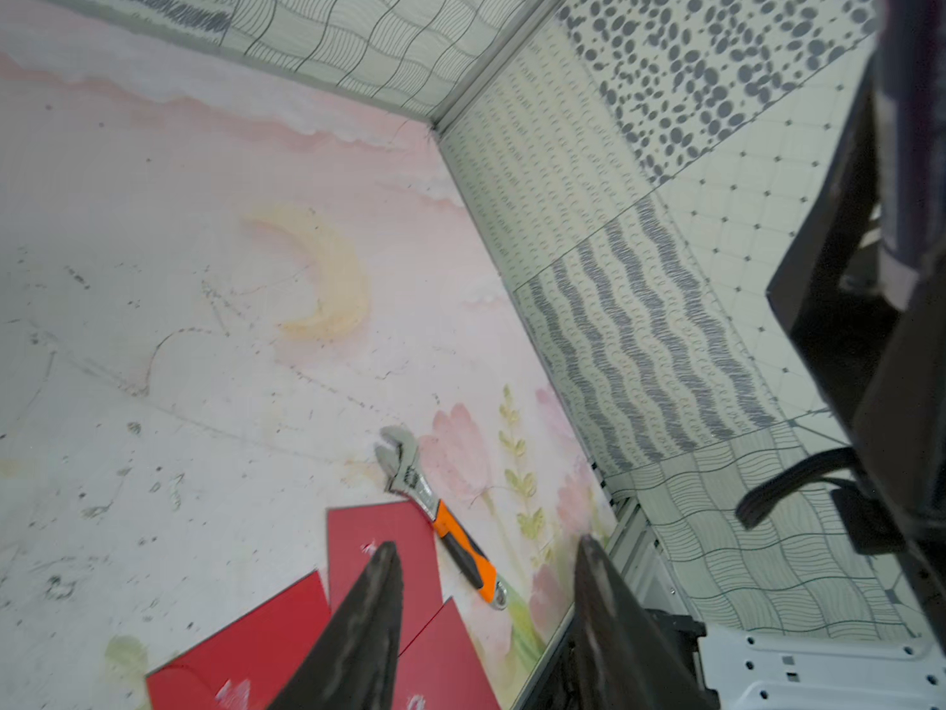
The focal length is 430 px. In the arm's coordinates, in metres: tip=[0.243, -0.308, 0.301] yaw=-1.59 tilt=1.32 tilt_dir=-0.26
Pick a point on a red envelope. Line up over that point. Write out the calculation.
Red envelope: pixel (226, 677)
Where the gripper would land: (146, 681)
Error right in the image ≈ 0.042 m
Error up in the image ≈ 0.005 m
Image right, in the arm's axes = (cos(yaw), sin(yaw)) = (cos(-1.59), sin(-1.59)) = (-0.019, -1.000)
Image up, in the arm's axes = (-sin(yaw), cos(yaw)) = (1.000, -0.019)
Move = error right × image right + error up × image up = 0.042 × (-0.019, -1.000) + 0.005 × (1.000, -0.019) = (0.004, -0.042) m
Goal = tip + move = (0.243, -0.308) + (0.004, -0.042) = (0.247, -0.350) m
Length of the move = √(0.004² + (-0.042)²) = 0.042 m
Lined up already (within 0.02 m)? 0.042 ≥ 0.02, so no
